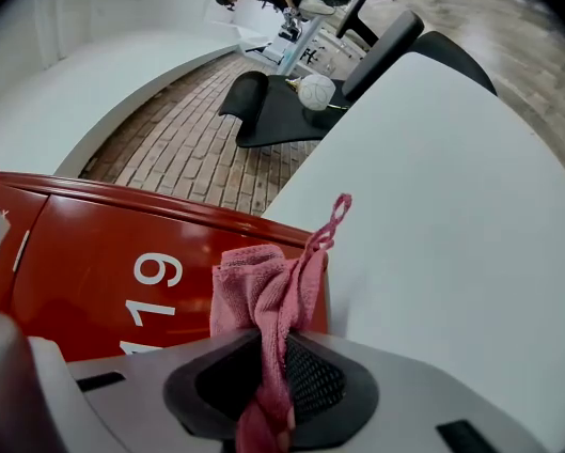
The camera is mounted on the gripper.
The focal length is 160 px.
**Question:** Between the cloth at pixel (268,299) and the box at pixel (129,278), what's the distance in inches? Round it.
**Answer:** approx. 4 inches

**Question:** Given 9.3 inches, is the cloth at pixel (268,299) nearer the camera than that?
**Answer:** yes

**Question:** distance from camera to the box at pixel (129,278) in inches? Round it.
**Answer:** approx. 3 inches

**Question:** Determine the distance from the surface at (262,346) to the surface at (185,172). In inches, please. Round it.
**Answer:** approx. 26 inches

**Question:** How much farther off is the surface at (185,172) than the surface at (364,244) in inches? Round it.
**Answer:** approx. 16 inches

